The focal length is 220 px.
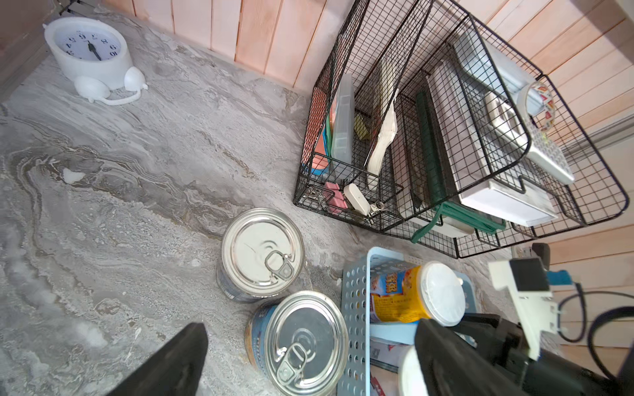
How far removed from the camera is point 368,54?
0.449m

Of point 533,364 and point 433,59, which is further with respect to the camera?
point 433,59

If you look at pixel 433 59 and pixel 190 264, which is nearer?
pixel 190 264

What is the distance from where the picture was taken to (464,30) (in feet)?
1.284

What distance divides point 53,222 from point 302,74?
469mm

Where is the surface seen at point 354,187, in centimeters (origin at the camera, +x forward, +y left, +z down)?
(39.1, -7.5, -2.4)

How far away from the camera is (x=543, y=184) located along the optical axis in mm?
323

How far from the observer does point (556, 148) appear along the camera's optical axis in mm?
357

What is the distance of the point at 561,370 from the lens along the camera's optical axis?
0.711 feet

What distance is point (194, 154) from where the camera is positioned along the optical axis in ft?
1.142

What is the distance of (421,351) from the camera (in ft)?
0.297

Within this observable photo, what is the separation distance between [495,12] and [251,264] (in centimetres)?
53.9

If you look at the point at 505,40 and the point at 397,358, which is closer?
the point at 397,358

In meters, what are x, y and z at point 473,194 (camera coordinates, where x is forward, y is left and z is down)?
(0.306, -0.224, -0.010)

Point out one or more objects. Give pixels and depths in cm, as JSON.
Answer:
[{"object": "back pull-tab can", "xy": [262, 254], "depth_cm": 22.6}]

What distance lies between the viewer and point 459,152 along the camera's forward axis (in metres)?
0.328

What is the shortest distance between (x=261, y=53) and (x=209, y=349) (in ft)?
1.652

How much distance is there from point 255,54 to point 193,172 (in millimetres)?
293
